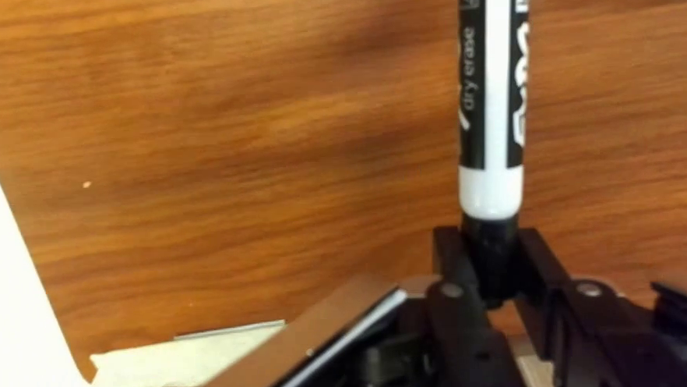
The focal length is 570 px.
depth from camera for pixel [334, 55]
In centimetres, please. Depth: 20.2 cm.
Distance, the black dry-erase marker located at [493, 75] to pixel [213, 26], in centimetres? Approximately 10.9 cm.
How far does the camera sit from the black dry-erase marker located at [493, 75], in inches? It's 5.2 in away.
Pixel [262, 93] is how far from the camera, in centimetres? Looks like 20.9 cm.
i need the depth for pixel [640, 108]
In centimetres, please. 20.0 cm.
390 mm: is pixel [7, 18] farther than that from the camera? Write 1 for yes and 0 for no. 0
